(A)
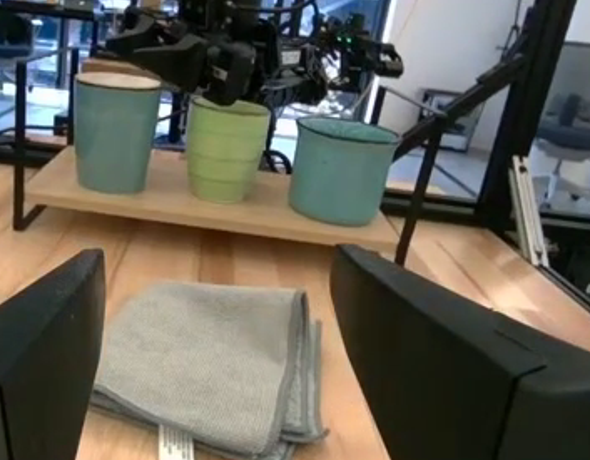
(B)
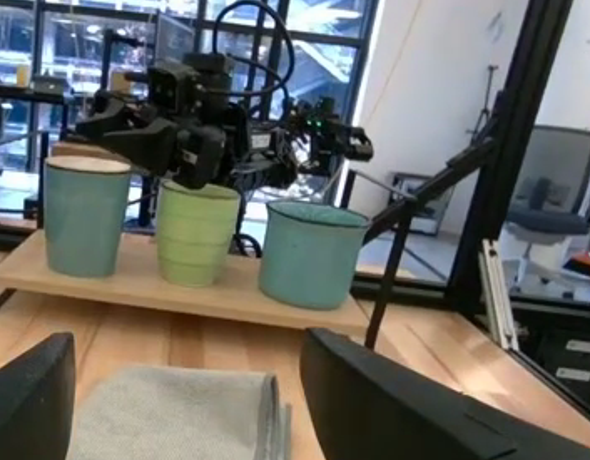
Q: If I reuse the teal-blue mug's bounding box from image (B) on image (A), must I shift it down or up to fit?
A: up
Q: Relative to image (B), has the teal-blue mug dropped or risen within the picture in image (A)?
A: risen
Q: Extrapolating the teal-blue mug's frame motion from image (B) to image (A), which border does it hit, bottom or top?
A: top
